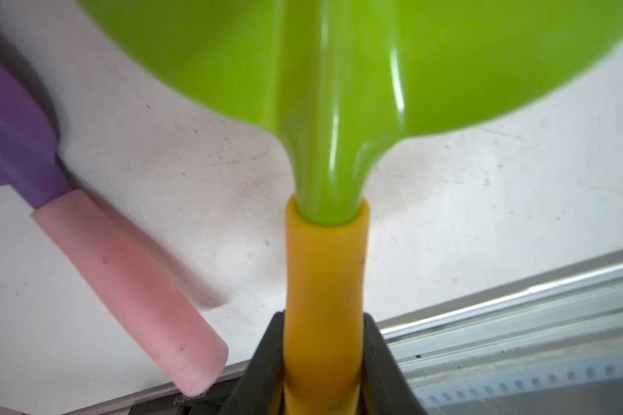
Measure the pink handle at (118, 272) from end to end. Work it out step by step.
Physical size ≈ 9.9 cm
Endpoints: (53, 200), (214, 379)
Size in the image = √((214 - 53)² + (379 - 200)²) = 241 px
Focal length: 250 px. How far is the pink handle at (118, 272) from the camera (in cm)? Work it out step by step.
Distance = focal length × physical size / size in the image = 250 × 9.9 / 241 = 10.3 cm
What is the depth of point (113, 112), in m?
0.088
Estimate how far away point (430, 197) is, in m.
0.103
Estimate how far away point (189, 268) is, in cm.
13.4
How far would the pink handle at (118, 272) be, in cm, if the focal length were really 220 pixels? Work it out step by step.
Distance = focal length × physical size / size in the image = 220 × 9.9 / 241 = 9.0 cm
